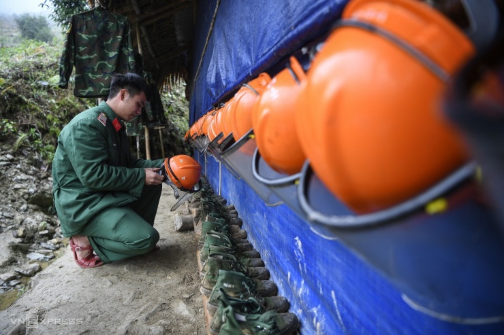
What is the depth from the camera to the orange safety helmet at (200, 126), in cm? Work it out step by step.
Opposite edges: (204, 114), (197, 135)
Real span parallel to the image plane ≈ 24.2 cm
Apparent span = √((204 − 197)² + (135 − 114)²) = 22 px
Focal length ≈ 290 px
Depth = focal length × real span / apparent span = 290 × 24.2 / 22 = 319.0 cm
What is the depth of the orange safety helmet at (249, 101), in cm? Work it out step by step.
Opposite edges: (261, 73), (235, 141)
Real span parallel to the image plane ≈ 26.6 cm
Apparent span = √((261 − 235)² + (141 − 73)²) = 73 px
Depth = focal length × real span / apparent span = 290 × 26.6 / 73 = 105.7 cm
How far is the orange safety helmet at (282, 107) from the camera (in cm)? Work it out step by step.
Opposite edges: (291, 56), (291, 174)
Real span parallel to the image plane ≈ 29.3 cm
Apparent span = 174 − 56 = 118 px
Depth = focal length × real span / apparent span = 290 × 29.3 / 118 = 72.0 cm
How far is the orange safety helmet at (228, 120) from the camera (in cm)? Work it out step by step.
Opposite edges: (227, 101), (225, 137)
Real span parallel to the image plane ≈ 15.6 cm
Apparent span = √((227 − 225)² + (137 − 101)²) = 36 px
Depth = focal length × real span / apparent span = 290 × 15.6 / 36 = 125.7 cm
